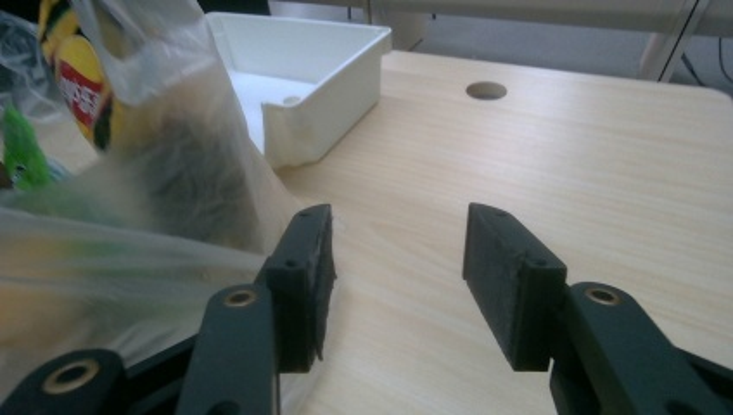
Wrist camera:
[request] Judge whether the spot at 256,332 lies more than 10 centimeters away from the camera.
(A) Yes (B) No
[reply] (B) No
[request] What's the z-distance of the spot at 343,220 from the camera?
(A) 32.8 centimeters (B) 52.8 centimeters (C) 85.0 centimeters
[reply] (A) 32.8 centimeters
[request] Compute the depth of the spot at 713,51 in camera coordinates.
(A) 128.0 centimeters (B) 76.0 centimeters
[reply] (A) 128.0 centimeters
